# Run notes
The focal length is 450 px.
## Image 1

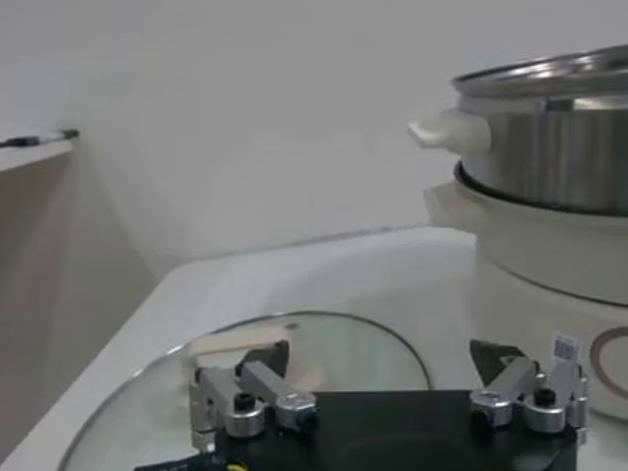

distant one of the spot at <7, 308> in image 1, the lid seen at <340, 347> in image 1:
The spot at <7, 308> in image 1
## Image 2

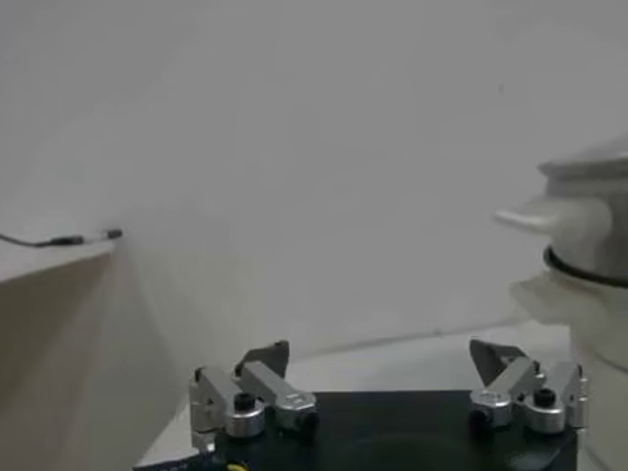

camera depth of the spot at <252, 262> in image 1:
67 centimetres
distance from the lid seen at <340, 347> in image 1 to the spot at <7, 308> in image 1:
62 centimetres
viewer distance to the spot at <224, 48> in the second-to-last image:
61 centimetres
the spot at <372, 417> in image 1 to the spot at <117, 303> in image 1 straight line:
69 centimetres
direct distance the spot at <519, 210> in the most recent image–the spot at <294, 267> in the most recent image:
38 centimetres
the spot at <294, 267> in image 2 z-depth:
63 centimetres
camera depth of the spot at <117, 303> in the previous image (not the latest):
75 centimetres
